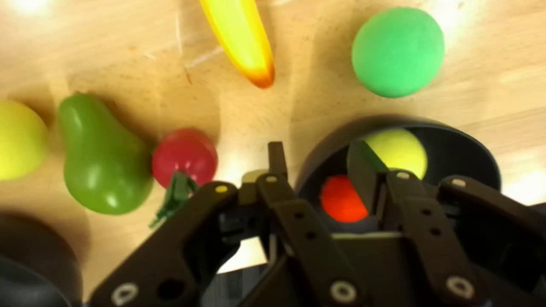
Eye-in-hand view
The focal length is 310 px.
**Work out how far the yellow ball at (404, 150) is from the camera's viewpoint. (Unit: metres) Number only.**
0.238

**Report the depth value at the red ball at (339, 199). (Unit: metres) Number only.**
0.267

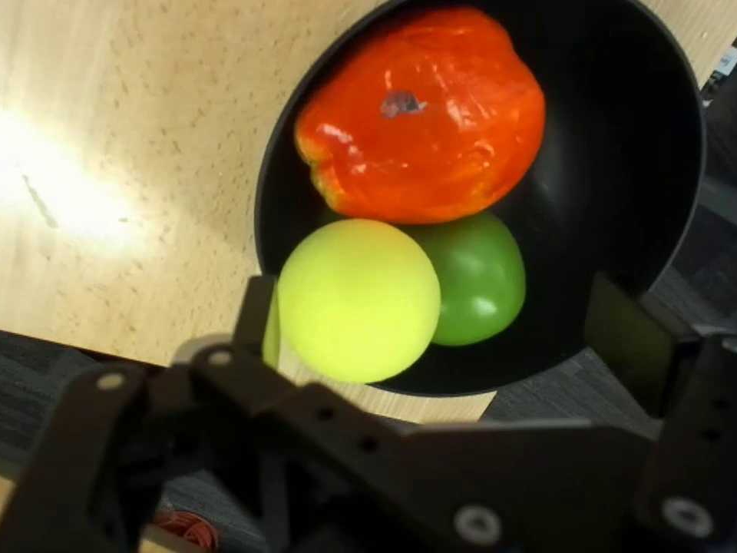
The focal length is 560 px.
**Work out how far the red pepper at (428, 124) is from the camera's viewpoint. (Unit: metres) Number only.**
0.183

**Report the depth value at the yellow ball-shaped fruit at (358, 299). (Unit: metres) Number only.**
0.184

